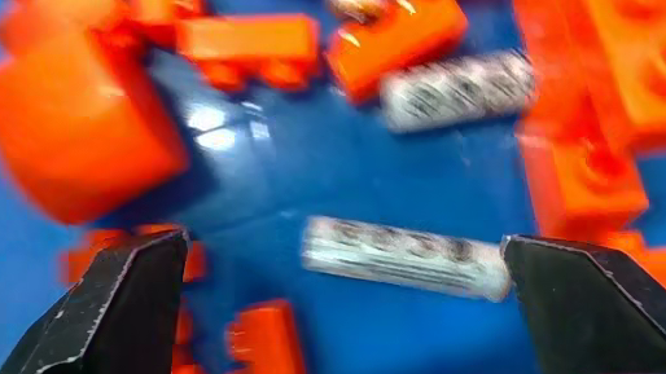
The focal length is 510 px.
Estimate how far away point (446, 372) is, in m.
0.12
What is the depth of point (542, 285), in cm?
9.1
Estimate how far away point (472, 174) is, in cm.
12.7
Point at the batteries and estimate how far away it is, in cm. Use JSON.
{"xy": [407, 256], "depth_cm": 11.9}
